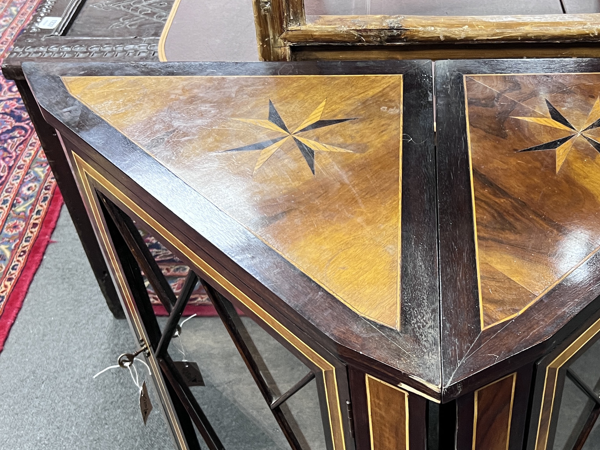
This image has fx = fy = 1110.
Q: In this picture, how far from the camera is the satinwood inlaid panel at (587, 161)? Answer in a sentence.
A: Looking through the camera, the satinwood inlaid panel at (587, 161) is about 1.113 meters away.
Q: Distance of the eight-pointed star inlay at (291, 136) from the lens? Answer in a sentence.
A: The depth of the eight-pointed star inlay at (291, 136) is 1.131 meters.
Q: Depth of the point at (475, 147) from the viewer? Answer in a sentence.
A: From the viewpoint of this photo, the point at (475, 147) is 1.120 meters away.
Q: What's the camera's distance to the point at (460, 26)? Answer in a sentence.
A: The distance from the camera to the point at (460, 26) is 1.324 meters.
Q: Tell me the distance from the camera to the point at (218, 16). Answer in a sentence.
A: Looking through the camera, the point at (218, 16) is about 1.497 meters away.
Q: What is the distance between the camera and the point at (434, 249)? Tell me briefly.
A: The point at (434, 249) is at a depth of 1.021 meters.
Q: Can you estimate how far the satinwood inlaid panel at (587, 161) is from the point at (434, 249)? Answer in a sentence.
A: The real-world distance between the point at (434, 249) and the satinwood inlaid panel at (587, 161) is approximately 0.199 meters.
